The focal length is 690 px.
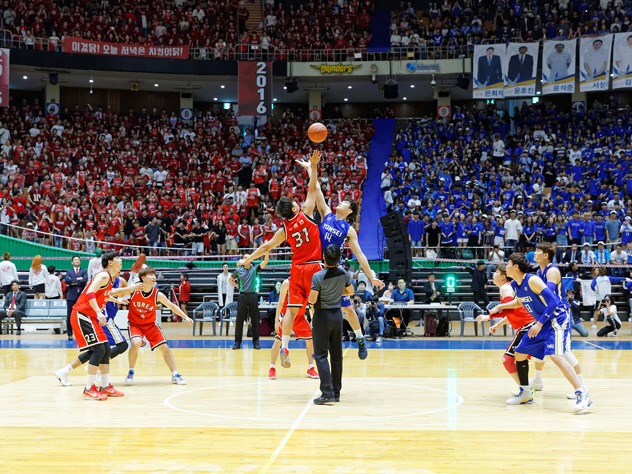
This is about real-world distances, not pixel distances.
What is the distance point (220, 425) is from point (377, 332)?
10.2 meters

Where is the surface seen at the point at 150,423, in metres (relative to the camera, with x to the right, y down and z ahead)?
(-1.77, 1.99, 7.37)

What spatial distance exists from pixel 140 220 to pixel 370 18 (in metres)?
18.5

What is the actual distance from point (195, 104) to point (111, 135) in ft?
25.9

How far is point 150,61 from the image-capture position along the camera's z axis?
1249 inches

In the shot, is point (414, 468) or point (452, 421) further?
point (452, 421)

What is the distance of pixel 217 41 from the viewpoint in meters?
33.5

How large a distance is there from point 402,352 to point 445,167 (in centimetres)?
1603

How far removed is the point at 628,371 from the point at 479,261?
984 centimetres

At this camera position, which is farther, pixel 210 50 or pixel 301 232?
pixel 210 50

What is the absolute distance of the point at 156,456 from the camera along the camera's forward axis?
19.9 feet

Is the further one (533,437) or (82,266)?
(82,266)

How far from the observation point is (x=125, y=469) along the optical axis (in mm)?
5689

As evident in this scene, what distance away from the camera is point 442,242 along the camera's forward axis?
24407 millimetres

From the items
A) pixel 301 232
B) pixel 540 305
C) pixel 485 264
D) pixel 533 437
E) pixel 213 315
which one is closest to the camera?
pixel 533 437

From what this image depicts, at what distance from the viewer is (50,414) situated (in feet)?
26.0

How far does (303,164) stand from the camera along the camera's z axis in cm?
956

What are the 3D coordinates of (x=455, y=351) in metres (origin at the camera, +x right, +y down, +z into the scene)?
(2.91, 2.40, 14.38)

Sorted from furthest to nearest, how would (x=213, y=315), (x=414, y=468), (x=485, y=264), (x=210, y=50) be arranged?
(x=210, y=50), (x=485, y=264), (x=213, y=315), (x=414, y=468)

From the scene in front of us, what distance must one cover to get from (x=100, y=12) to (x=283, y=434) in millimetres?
31070

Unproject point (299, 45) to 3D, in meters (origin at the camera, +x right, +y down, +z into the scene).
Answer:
(-0.81, -9.42, 33.98)

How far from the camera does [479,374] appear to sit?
1110 centimetres

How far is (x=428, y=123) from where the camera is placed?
34.2 m
